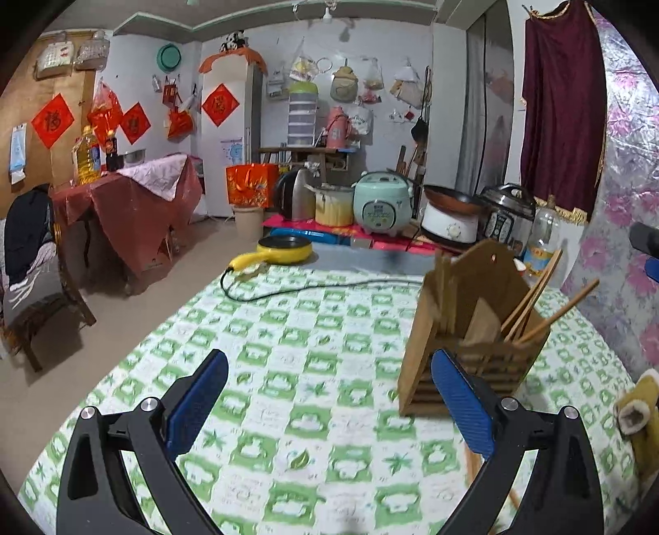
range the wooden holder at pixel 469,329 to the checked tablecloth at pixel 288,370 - 9 in.
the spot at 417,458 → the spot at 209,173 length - 106 in.
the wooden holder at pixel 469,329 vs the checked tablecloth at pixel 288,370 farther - The checked tablecloth.
